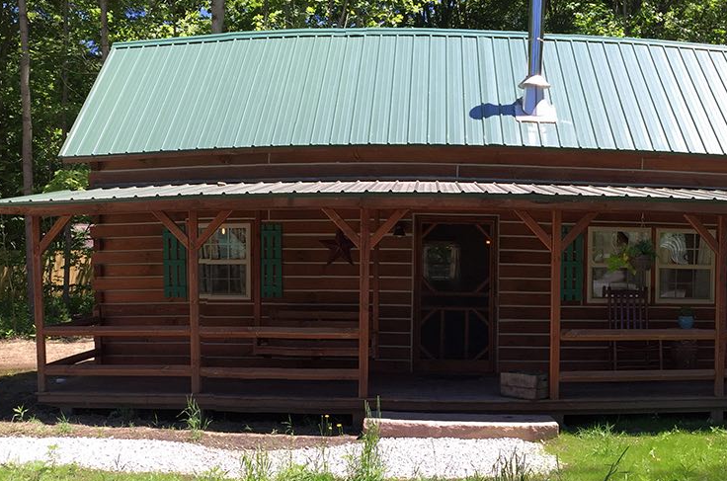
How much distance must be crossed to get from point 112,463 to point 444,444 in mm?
3341

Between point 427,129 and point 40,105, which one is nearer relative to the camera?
point 427,129

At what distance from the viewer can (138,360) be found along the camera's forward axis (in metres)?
12.1

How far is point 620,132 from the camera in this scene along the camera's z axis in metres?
11.1

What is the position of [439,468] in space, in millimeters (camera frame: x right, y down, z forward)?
(732, 2209, 7324)

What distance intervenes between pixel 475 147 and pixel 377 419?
426cm

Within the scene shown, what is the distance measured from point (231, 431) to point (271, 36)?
23.2 ft

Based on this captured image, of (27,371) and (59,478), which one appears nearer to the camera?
(59,478)

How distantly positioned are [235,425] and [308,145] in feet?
13.1

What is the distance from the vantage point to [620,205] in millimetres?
8484

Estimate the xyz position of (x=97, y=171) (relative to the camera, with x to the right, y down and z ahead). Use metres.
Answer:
(-4.08, -1.05, 12.44)

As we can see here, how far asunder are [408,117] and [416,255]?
6.68 feet

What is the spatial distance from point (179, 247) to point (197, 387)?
110 inches

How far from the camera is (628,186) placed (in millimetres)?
10782

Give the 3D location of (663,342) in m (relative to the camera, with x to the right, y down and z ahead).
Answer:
(4.31, 1.46, 10.67)

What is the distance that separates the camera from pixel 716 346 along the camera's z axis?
9.26 meters

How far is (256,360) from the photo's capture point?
11.5 metres

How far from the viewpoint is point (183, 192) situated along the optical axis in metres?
9.80

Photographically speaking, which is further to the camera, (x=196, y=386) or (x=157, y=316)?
(x=157, y=316)

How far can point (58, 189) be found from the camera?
17.8 m

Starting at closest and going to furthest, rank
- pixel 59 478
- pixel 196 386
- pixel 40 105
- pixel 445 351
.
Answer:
1. pixel 59 478
2. pixel 196 386
3. pixel 445 351
4. pixel 40 105

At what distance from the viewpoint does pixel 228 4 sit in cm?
2384

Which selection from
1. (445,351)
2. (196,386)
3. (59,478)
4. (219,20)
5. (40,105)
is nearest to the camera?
(59,478)
